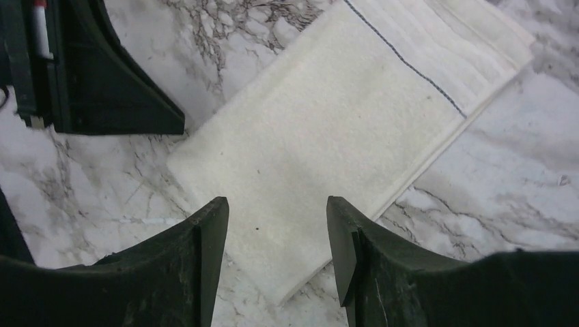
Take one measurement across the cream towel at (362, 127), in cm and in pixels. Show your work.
Physical size ≈ 16.7 cm
Opposite edges: (288, 48), (412, 181)
Size in pixels = sqrt((412 - 288)^2 + (181 - 48)^2) = 182 px
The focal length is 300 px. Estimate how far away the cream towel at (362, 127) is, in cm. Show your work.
Distance from the camera = focal length * physical size / size in pixels = 300 * 16.7 / 182 = 27.5 cm
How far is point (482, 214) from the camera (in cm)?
22.2
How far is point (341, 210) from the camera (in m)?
0.12
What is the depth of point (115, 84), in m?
0.21
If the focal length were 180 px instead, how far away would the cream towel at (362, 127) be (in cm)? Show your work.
Distance from the camera = focal length * physical size / size in pixels = 180 * 16.7 / 182 = 16.5 cm
